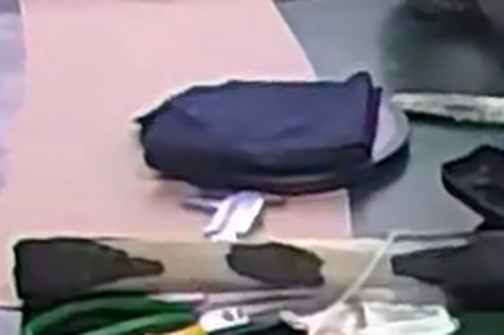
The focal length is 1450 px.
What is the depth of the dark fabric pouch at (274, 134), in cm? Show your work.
Edges: (139, 143), (378, 126)
Actual size ≈ 18.5 cm
Apparent size = √((378 − 139)² + (143 − 126)²) = 240 px
Distance from the camera = focal length × actual size / apparent size = 1450 × 18.5 / 240 = 111.8 cm
